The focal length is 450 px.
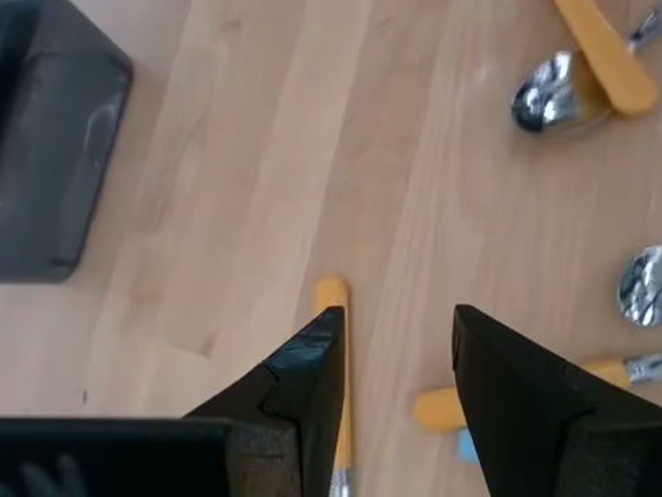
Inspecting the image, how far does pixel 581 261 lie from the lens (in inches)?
8.09

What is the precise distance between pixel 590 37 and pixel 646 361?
0.15 meters

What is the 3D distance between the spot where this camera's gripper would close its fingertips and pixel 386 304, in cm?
12.8

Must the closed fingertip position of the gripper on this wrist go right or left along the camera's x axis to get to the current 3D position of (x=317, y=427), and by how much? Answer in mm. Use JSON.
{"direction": "left", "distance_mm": 17}

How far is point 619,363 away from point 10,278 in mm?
343

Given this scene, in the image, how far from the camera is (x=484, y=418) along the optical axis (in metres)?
0.08

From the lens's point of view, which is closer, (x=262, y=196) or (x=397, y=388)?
(x=397, y=388)

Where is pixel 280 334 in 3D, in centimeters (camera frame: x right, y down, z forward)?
(-2.8, 4.9, 25.4)

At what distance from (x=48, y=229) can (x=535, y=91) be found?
0.30m

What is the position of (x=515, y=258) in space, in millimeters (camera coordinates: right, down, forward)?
(91, 5, 217)

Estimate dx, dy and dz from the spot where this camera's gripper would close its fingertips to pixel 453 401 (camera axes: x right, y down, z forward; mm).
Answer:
(43, 52, 100)

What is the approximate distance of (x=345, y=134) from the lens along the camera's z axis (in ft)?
0.86

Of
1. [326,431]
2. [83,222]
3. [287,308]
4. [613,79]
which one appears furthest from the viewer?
[83,222]

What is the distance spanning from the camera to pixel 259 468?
0.04m

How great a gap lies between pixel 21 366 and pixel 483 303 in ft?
1.03

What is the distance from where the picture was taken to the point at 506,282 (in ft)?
0.71

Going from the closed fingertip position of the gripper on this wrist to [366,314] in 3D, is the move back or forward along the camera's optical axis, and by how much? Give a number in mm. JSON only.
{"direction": "forward", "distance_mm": 130}

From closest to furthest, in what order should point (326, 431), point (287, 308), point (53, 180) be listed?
point (326, 431) → point (287, 308) → point (53, 180)

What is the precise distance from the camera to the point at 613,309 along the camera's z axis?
0.646 feet

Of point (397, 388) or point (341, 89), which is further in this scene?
point (341, 89)

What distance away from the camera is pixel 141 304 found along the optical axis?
293 mm

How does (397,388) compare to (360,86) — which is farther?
(360,86)

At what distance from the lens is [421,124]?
9.76 inches

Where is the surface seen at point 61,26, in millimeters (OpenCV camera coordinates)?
(-165, -135, 280)

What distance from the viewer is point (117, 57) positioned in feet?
1.06

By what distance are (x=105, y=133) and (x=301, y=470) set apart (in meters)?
0.32

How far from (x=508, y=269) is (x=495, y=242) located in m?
0.01
